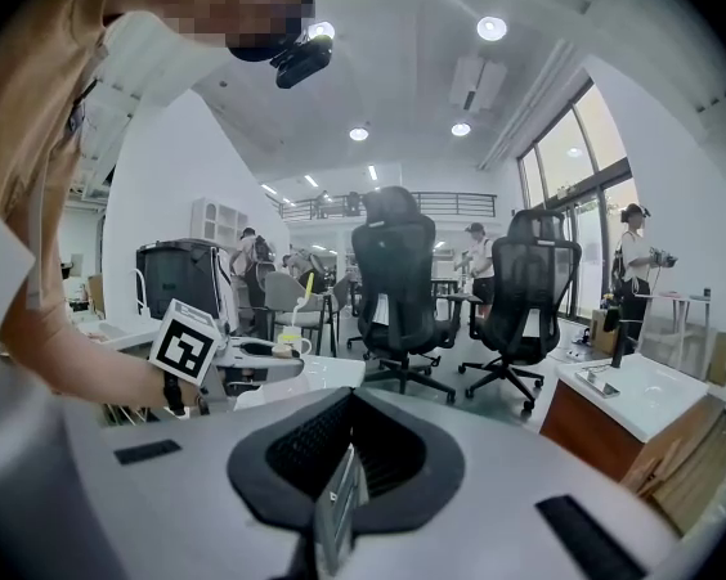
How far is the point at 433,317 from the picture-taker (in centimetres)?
89.5

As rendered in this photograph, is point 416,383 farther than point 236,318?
No

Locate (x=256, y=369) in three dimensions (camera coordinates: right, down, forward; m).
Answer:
(-0.133, 0.100, 0.214)

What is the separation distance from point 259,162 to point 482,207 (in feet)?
22.992

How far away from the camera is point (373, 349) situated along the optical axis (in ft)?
3.408

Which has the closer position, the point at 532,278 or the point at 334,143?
the point at 532,278

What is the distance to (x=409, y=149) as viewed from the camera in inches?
192.57

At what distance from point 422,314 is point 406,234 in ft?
1.236

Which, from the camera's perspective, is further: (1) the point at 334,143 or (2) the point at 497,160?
(1) the point at 334,143

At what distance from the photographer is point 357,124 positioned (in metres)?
4.477

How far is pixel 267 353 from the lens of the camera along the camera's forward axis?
286mm

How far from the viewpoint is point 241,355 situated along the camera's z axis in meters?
0.218

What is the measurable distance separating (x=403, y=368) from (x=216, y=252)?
1705 mm

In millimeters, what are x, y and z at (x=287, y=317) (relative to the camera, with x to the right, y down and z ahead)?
(-576, 205, 1415)

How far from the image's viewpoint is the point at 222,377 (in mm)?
190

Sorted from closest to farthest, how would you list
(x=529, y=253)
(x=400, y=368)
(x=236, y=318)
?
1. (x=529, y=253)
2. (x=400, y=368)
3. (x=236, y=318)

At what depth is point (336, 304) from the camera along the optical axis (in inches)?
71.04

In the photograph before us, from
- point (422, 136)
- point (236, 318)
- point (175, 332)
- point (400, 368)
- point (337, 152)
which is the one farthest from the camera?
point (337, 152)

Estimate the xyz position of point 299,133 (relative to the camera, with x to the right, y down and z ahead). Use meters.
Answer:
(-1.811, -4.617, 4.656)

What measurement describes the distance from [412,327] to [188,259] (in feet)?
5.162

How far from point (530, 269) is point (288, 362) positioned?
3.718 ft

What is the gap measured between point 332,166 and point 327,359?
6279mm

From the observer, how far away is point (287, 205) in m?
5.883
